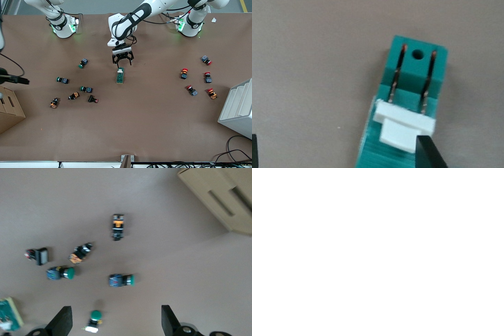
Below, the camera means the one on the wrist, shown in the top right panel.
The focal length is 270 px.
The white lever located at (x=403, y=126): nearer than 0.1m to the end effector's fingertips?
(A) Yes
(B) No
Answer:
A
